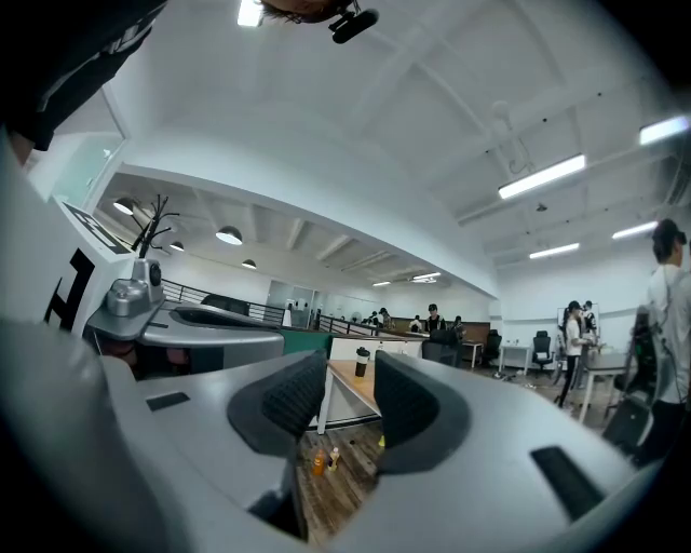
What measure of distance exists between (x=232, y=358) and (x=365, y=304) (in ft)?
24.142

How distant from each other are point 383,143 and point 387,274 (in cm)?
542.0

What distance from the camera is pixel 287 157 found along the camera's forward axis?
1.545 meters

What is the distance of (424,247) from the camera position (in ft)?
7.712

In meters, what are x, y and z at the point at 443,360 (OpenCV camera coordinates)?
(1.132, 1.028, 1.639)

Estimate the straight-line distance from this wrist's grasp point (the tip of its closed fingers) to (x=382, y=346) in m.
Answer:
1.608

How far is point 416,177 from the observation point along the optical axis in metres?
2.511

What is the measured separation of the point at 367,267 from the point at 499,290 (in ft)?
15.793

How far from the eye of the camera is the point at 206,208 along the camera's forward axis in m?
3.916

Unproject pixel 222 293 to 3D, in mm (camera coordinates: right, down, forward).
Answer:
(-4786, 762, 5366)

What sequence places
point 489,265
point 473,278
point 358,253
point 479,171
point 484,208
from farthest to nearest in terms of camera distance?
point 358,253
point 489,265
point 473,278
point 484,208
point 479,171

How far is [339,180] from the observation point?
181.3 cm

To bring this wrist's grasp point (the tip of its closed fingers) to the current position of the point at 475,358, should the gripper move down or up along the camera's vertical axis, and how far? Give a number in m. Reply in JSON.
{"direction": "down", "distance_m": 2.575}

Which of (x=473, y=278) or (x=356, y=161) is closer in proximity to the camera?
(x=356, y=161)

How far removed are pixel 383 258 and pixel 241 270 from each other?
5.479 m

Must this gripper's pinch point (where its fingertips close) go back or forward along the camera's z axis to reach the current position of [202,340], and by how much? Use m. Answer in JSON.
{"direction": "back", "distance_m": 0.033}

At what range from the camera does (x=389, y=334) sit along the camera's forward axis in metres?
3.211

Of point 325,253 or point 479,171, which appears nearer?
point 479,171

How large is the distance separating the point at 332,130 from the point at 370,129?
0.564 metres

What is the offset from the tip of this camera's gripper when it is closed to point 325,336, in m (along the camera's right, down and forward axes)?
(-0.194, 0.524, 1.323)

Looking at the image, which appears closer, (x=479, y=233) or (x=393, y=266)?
(x=479, y=233)

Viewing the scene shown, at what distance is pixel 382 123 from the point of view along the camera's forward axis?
179.8 centimetres

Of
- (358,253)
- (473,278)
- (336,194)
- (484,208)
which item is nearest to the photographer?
(336,194)

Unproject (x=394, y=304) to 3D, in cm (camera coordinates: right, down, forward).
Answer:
(210.5, 137.1, 707.9)

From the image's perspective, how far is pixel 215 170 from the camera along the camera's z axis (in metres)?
1.154

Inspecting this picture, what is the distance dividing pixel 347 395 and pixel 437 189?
135.17 inches

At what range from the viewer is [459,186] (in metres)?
2.378
